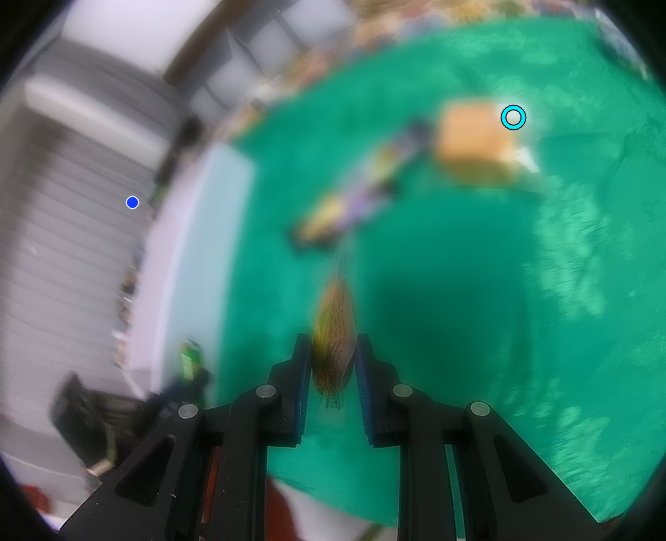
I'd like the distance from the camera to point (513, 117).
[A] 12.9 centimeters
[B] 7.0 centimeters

[A] 12.9 centimeters

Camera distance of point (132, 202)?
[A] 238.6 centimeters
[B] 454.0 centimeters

[A] 238.6 centimeters

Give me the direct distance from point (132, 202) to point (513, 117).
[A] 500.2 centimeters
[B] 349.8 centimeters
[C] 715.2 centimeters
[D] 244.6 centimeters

[B] 349.8 centimeters

